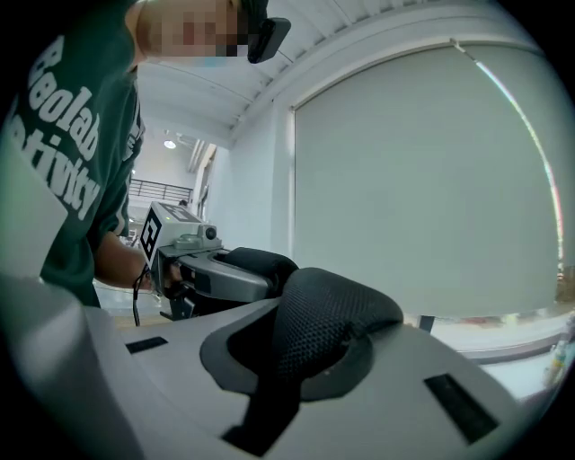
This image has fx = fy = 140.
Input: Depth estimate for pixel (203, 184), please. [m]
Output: 5.27 meters
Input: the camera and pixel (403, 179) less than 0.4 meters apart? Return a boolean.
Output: False
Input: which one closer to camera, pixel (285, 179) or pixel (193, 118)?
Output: Pixel (285, 179)
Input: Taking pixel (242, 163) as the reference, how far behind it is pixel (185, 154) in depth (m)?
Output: 3.73 meters
